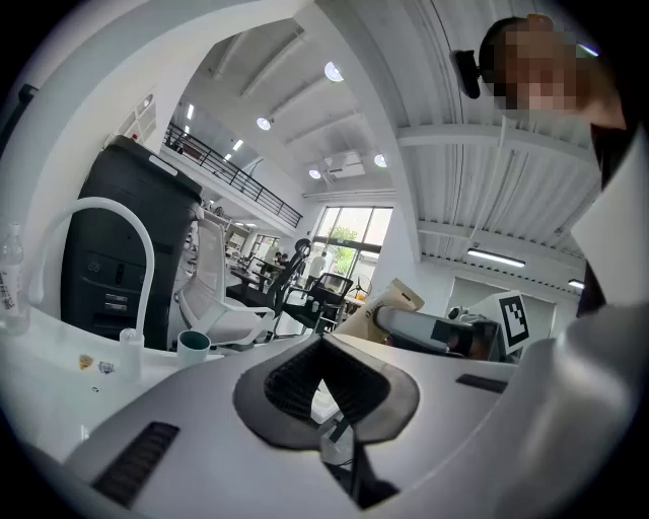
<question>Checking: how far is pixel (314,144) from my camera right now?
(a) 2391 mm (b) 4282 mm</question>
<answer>b</answer>
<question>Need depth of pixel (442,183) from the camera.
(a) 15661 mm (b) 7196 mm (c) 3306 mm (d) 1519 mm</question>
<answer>d</answer>
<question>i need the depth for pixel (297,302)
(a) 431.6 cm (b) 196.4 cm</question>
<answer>b</answer>
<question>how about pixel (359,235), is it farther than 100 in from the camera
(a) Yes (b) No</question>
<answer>a</answer>
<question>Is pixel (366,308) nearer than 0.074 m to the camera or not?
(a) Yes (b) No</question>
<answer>b</answer>
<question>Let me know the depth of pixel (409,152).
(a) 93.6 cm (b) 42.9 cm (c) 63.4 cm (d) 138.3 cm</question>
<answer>d</answer>
